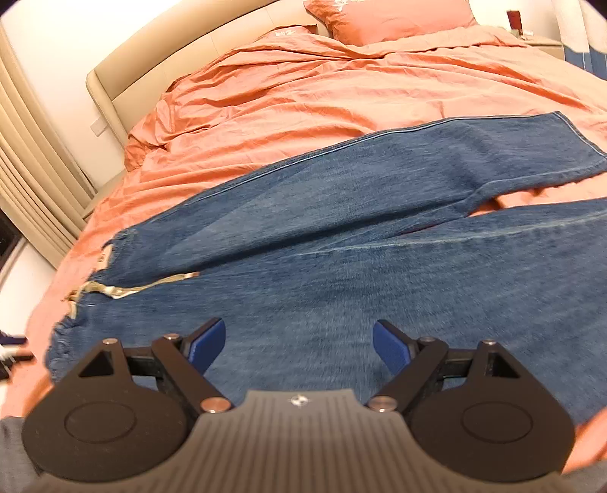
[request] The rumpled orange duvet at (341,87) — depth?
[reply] About 58.4 centimetres
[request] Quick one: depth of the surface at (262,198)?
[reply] About 40.8 centimetres
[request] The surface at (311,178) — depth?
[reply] About 38.9 centimetres
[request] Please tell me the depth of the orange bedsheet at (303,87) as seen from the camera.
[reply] About 69.4 centimetres
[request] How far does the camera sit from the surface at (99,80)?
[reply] About 99.3 centimetres
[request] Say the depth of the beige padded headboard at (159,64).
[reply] About 99.8 centimetres
